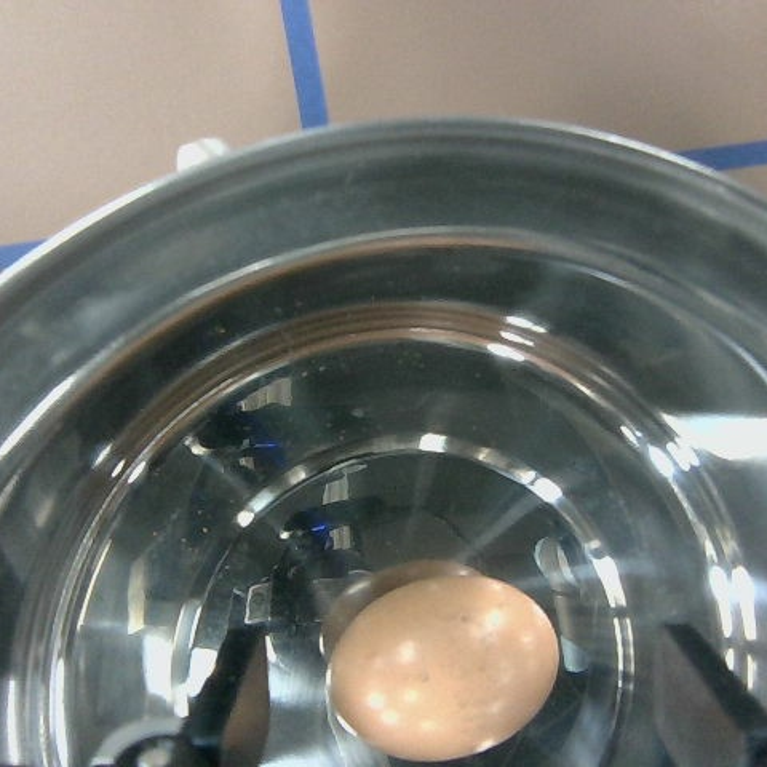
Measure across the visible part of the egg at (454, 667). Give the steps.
Physical size ≈ 5.9 cm
Opposite edges: (329, 667), (556, 667)
Size in pixels = 556 − 329 = 227 px
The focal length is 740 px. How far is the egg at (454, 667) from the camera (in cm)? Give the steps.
Distance = focal length × physical size ÷ size in pixels = 740 × 5.9 ÷ 227 = 19.2 cm
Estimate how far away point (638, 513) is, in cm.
21.3
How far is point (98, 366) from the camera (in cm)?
14.2
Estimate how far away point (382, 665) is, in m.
0.18
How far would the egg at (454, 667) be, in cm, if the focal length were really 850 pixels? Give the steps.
Distance = focal length × physical size ÷ size in pixels = 850 × 5.9 ÷ 227 = 22.1 cm
